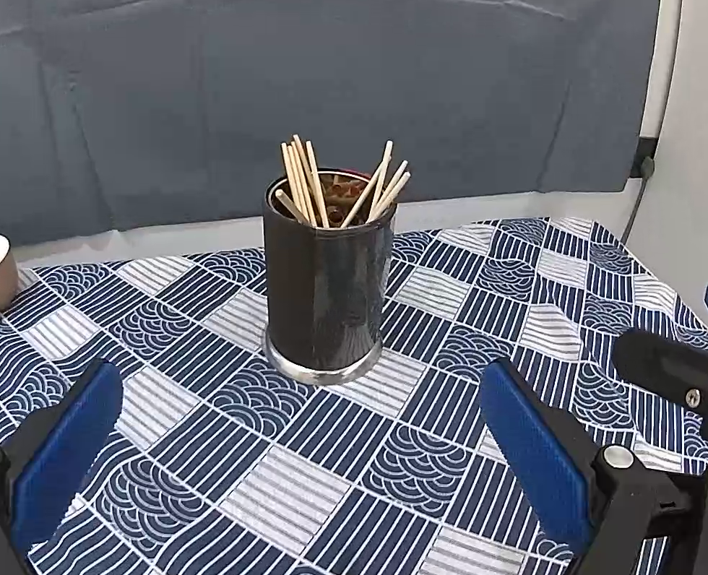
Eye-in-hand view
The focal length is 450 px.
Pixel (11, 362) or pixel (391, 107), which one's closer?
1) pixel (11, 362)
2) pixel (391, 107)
1
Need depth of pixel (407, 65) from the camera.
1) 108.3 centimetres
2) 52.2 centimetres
2
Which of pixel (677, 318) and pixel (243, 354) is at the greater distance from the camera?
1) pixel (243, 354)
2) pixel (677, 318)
2
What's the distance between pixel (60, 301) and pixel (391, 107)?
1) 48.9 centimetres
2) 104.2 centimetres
1
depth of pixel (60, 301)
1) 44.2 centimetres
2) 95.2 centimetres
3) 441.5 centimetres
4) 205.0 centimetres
1
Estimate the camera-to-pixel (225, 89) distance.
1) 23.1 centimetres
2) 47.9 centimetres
2
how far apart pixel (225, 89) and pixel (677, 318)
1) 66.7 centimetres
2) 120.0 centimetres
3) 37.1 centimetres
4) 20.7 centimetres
1
